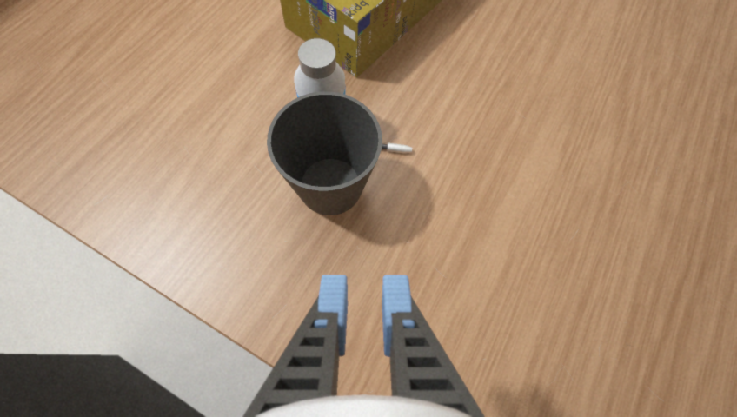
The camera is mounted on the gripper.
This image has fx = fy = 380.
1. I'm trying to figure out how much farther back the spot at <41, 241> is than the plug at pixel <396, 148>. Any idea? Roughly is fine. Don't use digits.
Eight hundred nineteen millimetres.
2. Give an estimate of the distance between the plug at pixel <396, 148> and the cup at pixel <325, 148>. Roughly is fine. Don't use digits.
Seventy-one millimetres.
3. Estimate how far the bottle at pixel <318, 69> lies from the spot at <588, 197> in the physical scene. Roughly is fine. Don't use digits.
Two hundred eighty-eight millimetres.
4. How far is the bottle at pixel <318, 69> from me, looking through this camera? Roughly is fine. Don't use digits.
Three hundred two millimetres.
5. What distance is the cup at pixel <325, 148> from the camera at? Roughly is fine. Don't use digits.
Three hundred sixty-two millimetres.
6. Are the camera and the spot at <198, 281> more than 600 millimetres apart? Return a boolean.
False
